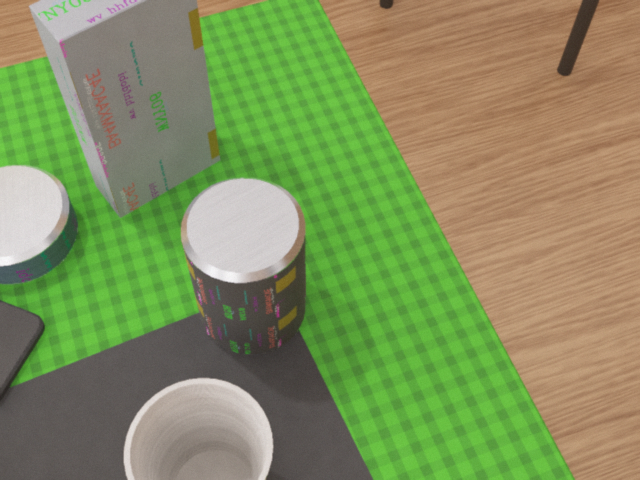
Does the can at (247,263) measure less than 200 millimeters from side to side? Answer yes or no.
Yes

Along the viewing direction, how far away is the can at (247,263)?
480 millimeters

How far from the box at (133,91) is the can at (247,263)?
145 millimeters

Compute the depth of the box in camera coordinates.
536 millimeters

